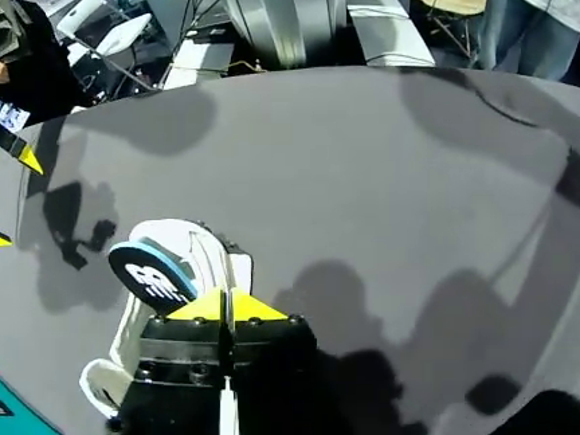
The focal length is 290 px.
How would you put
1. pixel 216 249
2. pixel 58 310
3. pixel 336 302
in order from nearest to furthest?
1. pixel 216 249
2. pixel 336 302
3. pixel 58 310

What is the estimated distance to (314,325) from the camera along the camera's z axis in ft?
0.873

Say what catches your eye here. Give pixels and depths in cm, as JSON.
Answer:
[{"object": "shoe", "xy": [180, 258], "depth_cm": 20.2}]

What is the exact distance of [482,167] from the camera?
11.56 inches

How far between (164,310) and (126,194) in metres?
0.216

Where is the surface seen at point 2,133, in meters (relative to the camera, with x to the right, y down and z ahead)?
(-0.286, -0.077, 0.164)

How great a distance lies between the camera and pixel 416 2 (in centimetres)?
112.8

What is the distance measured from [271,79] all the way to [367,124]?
0.163 meters

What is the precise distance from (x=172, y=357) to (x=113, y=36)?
6.460 feet

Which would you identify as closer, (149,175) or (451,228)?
(451,228)

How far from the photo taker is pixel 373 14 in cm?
73.7

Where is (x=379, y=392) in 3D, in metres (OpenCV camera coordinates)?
(0.094, 0.171, 0.231)

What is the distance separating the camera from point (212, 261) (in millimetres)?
223

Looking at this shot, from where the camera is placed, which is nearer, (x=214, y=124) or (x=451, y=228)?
(x=451, y=228)

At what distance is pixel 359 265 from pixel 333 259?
1.06 inches

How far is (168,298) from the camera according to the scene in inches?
8.18

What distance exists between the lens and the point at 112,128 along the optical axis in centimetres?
41.5

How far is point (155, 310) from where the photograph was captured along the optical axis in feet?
0.734
